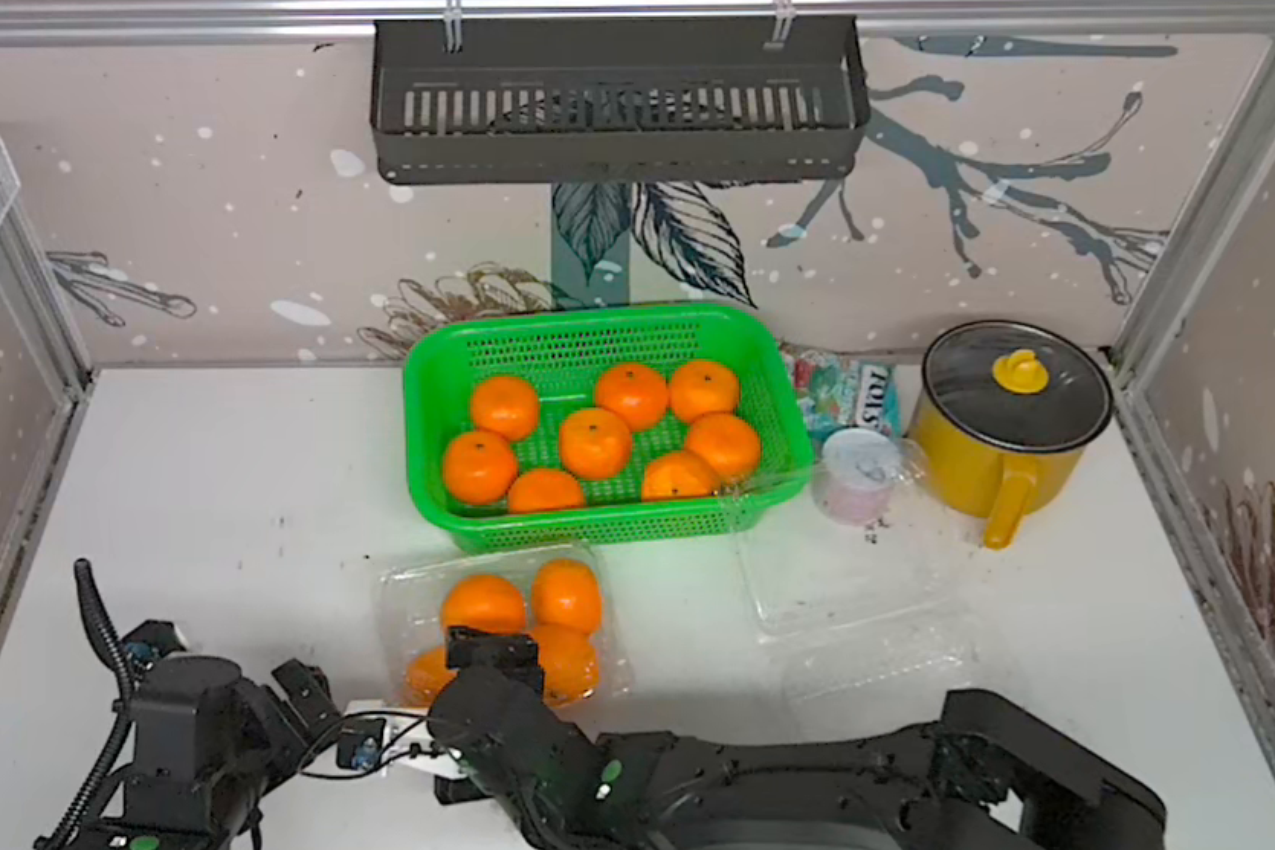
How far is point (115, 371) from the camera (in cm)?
124.4
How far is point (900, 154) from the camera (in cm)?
108.3
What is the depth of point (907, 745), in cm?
53.6
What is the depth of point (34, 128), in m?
1.044
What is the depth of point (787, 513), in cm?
107.5
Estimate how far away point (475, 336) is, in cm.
113.9
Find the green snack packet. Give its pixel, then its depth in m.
(843, 389), 1.160 m
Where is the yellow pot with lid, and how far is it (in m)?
(1007, 409), 1.024 m
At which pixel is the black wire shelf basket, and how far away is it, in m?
(468, 101), 1.078 m
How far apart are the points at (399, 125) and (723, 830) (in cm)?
63.5
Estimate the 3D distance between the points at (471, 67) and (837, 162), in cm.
31.9
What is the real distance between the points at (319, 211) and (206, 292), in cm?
17.4
